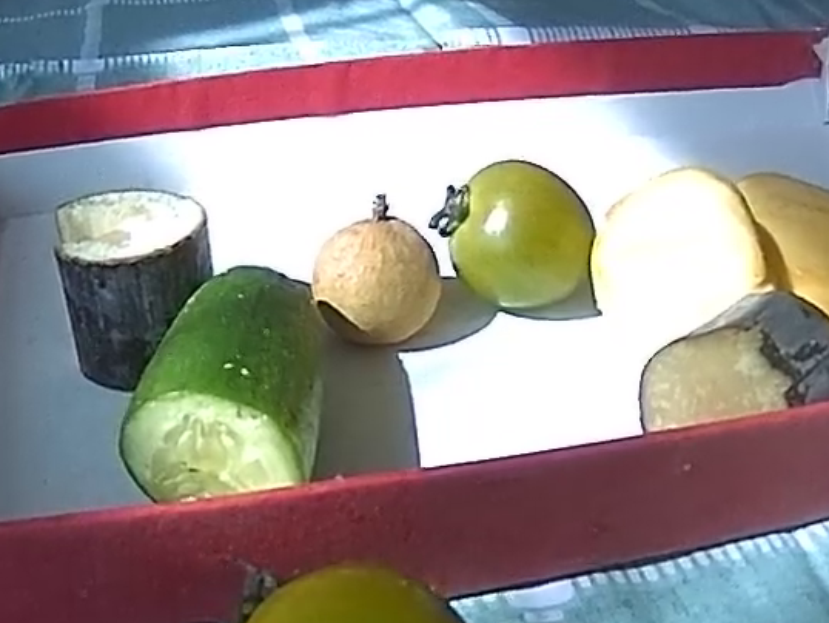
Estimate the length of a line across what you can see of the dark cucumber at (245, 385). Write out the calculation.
Real span ≈ 3.3 cm
Edges: (139, 382), (322, 388)
Apparent span = √((322 − 139)² + (388 − 382)²) = 183 px
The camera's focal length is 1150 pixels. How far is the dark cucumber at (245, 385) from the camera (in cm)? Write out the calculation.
Distance from the camera = focal length × real span ÷ apparent span = 1150 × 3.3 ÷ 183 = 20.7 cm
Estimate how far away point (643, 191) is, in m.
0.254
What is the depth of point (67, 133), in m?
0.324
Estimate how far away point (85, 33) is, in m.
0.500
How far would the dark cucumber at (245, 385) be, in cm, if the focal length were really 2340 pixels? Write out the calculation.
Distance from the camera = focal length × real span ÷ apparent span = 2340 × 3.3 ÷ 183 = 42.2 cm
